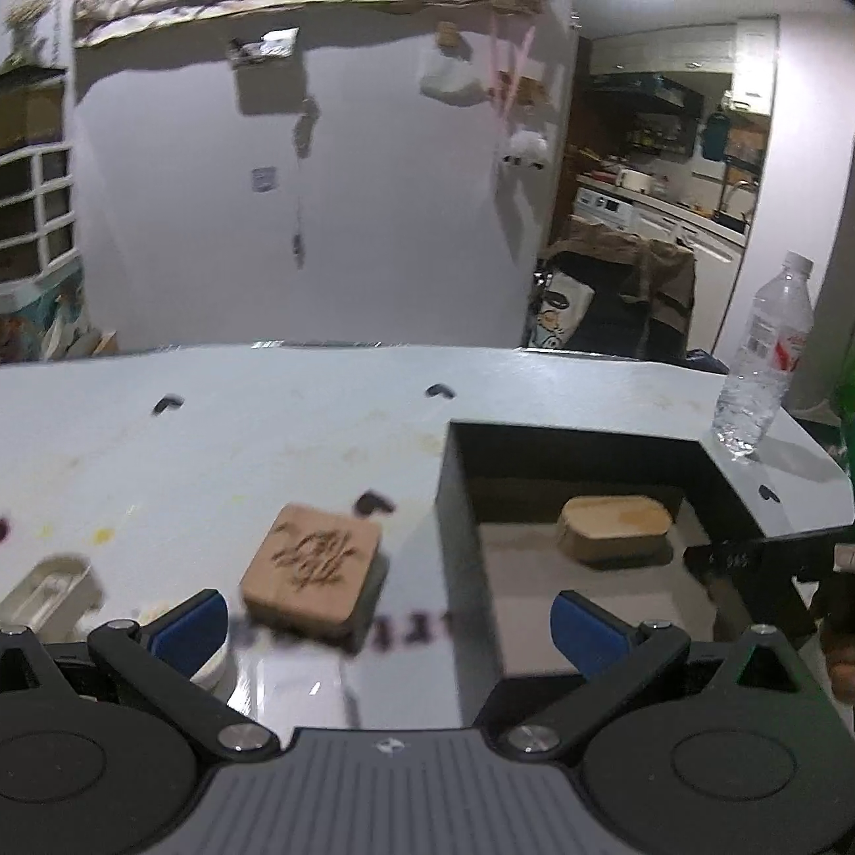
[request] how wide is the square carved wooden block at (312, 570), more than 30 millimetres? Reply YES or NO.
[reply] YES
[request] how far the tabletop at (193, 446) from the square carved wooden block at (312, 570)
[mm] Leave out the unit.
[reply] 170
